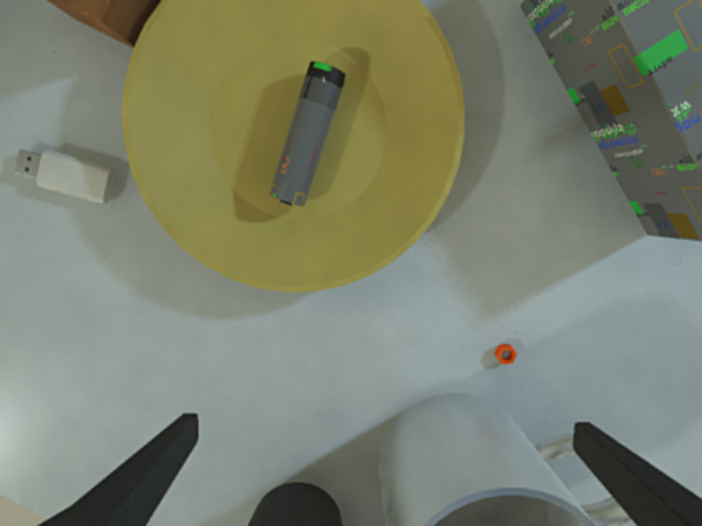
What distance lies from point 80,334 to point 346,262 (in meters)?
0.148

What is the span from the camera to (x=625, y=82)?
0.194m

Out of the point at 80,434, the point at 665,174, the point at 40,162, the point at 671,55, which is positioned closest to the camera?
the point at 671,55

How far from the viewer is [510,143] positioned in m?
0.240

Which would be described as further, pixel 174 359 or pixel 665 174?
pixel 174 359

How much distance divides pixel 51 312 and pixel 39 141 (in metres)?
0.088

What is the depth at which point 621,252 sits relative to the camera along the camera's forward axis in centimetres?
24.8

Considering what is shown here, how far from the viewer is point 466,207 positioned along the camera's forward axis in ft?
0.800

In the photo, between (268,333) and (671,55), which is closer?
(671,55)

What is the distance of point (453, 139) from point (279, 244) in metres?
0.097

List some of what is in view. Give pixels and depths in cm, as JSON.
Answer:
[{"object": "plate", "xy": [239, 115], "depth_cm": 23.2}, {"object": "mug", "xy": [473, 465], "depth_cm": 18.8}, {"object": "plug", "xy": [67, 174], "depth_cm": 23.0}, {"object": "battery", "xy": [307, 133], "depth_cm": 21.6}, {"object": "nut", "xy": [509, 358], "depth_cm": 25.2}]

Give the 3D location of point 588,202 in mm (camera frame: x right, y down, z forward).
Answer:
(124, -32, 245)

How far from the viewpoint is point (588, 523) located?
17.4cm

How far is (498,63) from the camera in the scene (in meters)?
0.235

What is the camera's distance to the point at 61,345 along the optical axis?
0.250 m

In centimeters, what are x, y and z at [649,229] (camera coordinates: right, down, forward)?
(15.3, -1.7, 24.2)

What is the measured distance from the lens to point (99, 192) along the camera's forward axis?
0.232m

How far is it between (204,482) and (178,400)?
5.0cm
